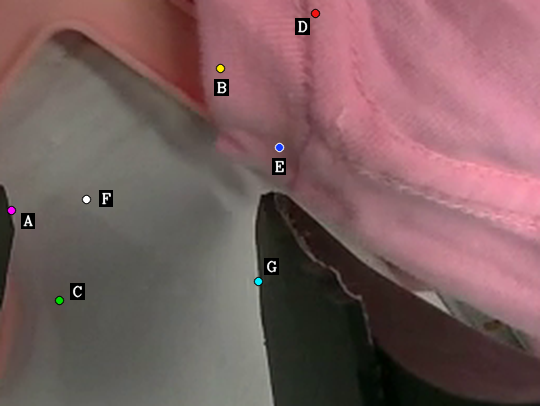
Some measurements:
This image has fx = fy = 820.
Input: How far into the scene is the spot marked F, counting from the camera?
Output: Roughly 6.4 in
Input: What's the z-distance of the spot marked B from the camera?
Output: Roughly 5.4 in
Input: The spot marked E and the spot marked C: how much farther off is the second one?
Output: Roughly 1.0 in
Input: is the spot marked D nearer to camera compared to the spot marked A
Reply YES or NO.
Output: YES
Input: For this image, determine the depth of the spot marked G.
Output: Roughly 6.5 in
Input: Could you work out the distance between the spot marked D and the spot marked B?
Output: Roughly 0.7 in
